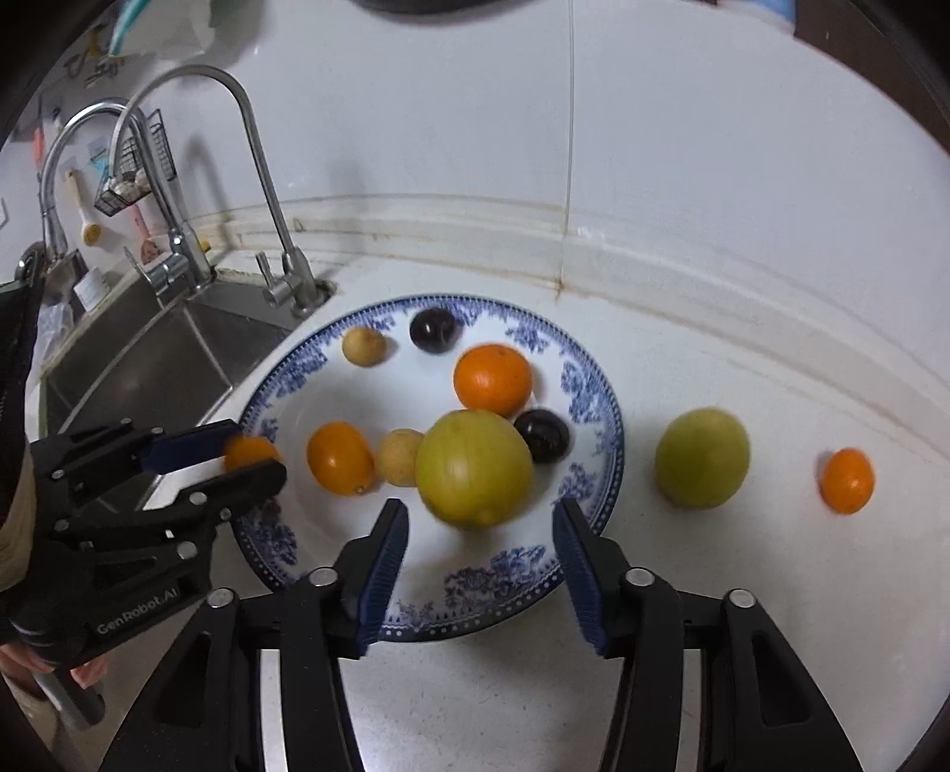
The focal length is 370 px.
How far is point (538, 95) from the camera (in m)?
0.180
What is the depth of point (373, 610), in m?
0.072
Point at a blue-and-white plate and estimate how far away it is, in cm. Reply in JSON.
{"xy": [594, 391], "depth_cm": 19.2}
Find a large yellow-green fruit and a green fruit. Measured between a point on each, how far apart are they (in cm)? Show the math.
Large yellow-green fruit: at (473, 467), depth ≈ 13.1 cm
Green fruit: at (701, 457), depth ≈ 13.6 cm
Gap across the image ≈ 9.8 cm
Depth gap = 13.6 − 13.1 = 0.5 cm
Straight-line distance = √(gap across the image² + depth gap²) = √(9.8² + 0.5²) = 9.8 cm
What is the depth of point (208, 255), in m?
0.447
